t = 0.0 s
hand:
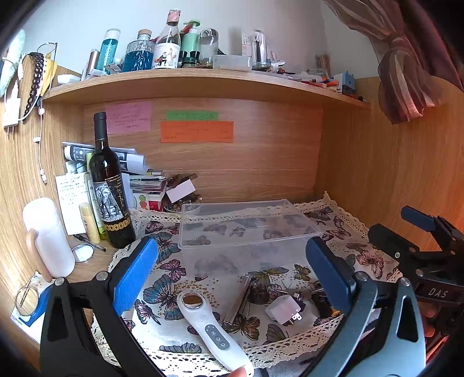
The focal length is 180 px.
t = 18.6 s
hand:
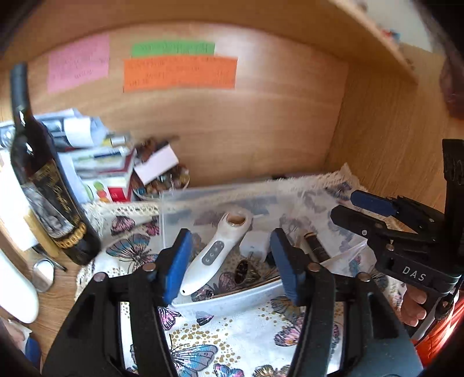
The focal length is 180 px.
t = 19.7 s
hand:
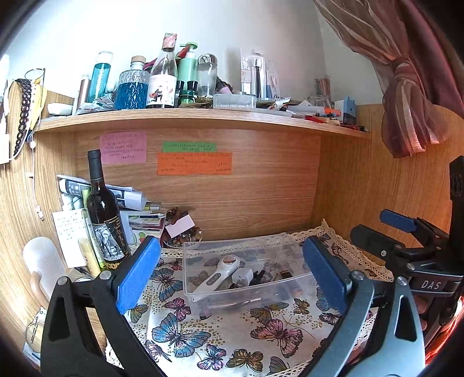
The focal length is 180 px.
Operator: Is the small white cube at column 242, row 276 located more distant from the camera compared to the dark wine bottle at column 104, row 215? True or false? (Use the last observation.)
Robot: True
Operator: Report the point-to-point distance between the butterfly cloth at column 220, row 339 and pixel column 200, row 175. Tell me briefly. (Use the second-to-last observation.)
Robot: It comes to 32.3 centimetres.
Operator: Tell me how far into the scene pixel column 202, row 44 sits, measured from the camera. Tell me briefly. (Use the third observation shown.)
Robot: Maybe 39.9 centimetres.
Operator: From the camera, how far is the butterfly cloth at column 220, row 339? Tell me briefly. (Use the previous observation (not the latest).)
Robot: 14.5 centimetres from the camera.
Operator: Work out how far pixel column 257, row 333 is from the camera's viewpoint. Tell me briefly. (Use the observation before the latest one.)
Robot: Its depth is about 15.4 centimetres.
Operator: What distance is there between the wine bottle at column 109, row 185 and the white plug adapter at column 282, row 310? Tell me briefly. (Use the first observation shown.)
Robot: About 35.7 centimetres.
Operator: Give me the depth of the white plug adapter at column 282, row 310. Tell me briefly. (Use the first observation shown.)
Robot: The camera is 18.5 centimetres from the white plug adapter at column 282, row 310.
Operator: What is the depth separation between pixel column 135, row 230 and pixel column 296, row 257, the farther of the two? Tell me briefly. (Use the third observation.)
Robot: About 8.8 centimetres.
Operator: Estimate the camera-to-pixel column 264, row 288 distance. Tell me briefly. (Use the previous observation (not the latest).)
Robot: 13.9 centimetres or so.
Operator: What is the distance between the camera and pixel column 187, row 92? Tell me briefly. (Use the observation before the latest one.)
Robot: About 28.4 centimetres from the camera.
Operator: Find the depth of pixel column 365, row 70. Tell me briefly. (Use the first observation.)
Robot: I'd estimate 34.2 centimetres.
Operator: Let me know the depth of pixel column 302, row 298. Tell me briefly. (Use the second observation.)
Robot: Pixel column 302, row 298 sits about 6.3 centimetres away.
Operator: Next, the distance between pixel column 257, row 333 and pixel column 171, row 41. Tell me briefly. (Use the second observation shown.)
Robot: ~44.1 centimetres
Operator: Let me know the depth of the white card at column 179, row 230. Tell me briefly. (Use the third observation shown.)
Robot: Depth: 42.9 centimetres.
